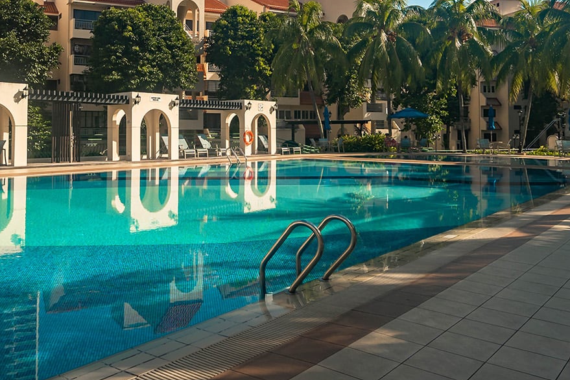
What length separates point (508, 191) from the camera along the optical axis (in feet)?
58.8

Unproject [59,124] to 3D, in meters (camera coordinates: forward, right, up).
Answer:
(24.18, -9.76, 2.81)

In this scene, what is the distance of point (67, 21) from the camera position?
3682 cm

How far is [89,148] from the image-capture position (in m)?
28.7

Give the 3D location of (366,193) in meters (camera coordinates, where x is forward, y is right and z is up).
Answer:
(17.55, 2.27, 0.00)

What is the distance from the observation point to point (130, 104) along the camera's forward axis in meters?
25.4

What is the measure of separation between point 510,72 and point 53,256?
1302 inches

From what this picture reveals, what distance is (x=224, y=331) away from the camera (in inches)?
197

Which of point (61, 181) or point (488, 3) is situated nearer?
point (61, 181)

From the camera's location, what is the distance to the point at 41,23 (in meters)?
30.6

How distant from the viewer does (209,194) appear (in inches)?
644

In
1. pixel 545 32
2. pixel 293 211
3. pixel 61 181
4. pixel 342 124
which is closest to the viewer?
pixel 293 211

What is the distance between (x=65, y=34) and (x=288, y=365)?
3788cm

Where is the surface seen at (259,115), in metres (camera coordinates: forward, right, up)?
(34.35, -1.60, 4.49)

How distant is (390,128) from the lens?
3700cm

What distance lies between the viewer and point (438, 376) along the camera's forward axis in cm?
414

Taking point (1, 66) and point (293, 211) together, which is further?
point (1, 66)

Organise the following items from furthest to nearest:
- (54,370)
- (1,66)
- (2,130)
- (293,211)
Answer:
1. (1,66)
2. (2,130)
3. (293,211)
4. (54,370)

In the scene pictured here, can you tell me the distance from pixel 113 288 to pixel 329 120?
31.3m

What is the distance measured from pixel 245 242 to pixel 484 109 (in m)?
40.0

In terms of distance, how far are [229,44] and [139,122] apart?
13.6 m

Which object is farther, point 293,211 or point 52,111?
point 52,111

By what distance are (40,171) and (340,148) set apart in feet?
65.4
